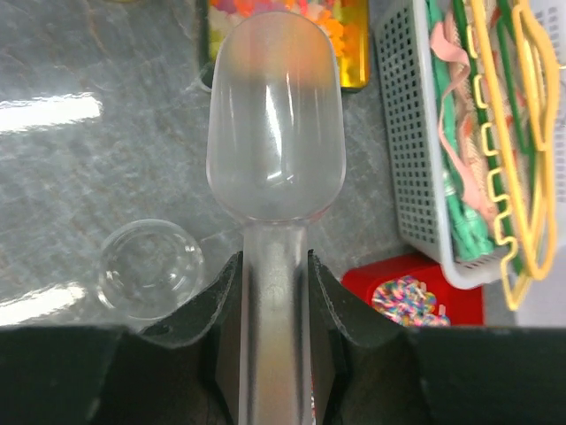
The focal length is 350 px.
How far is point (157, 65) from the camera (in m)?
0.32
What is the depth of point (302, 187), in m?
0.14
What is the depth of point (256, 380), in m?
0.12
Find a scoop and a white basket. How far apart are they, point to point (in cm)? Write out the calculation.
Scoop: pixel (276, 158), depth ≈ 13.7 cm
White basket: pixel (401, 31), depth ≈ 35.6 cm
Gap across the image ≈ 21.0 cm
Depth gap = 35.6 - 13.7 = 21.9 cm
Distance = √(gap across the image² + depth gap²) = √(21.0² + 21.9²) = 30.3 cm
